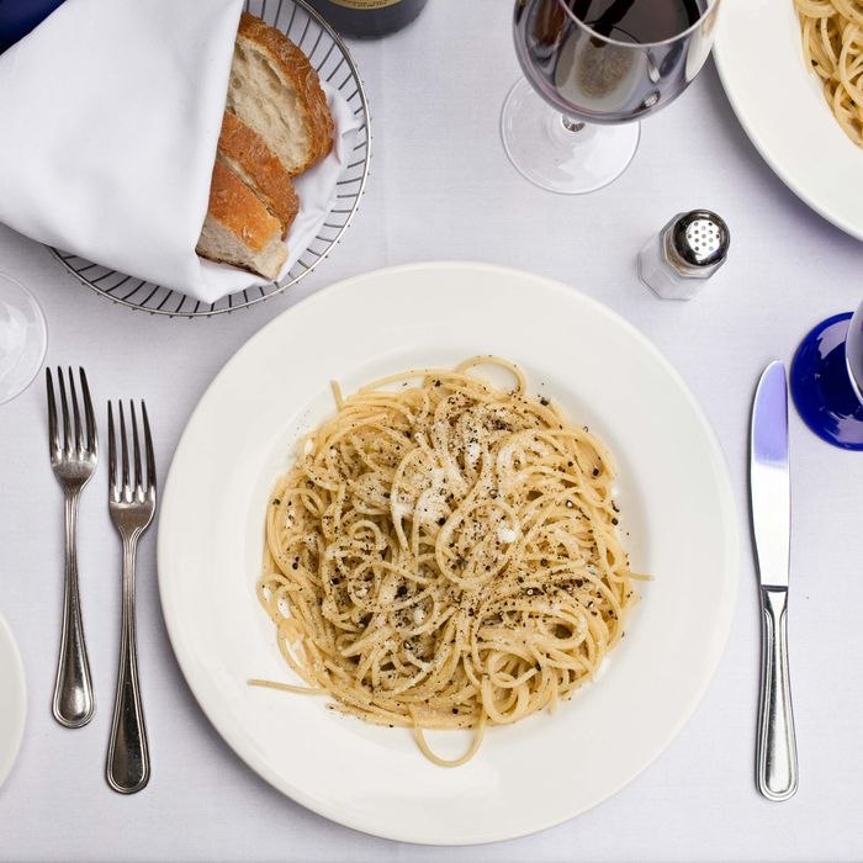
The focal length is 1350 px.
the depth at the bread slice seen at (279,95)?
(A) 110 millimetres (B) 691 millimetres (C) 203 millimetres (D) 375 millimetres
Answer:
(B) 691 millimetres
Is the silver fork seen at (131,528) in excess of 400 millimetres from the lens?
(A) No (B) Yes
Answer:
(B) Yes
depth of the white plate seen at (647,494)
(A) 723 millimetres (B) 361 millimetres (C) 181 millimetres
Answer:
(A) 723 millimetres
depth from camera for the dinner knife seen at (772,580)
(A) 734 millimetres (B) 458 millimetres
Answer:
(A) 734 millimetres
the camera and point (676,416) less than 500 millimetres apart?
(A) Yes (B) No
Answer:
(B) No
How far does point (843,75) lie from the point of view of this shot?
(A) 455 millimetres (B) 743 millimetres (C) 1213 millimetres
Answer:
(B) 743 millimetres
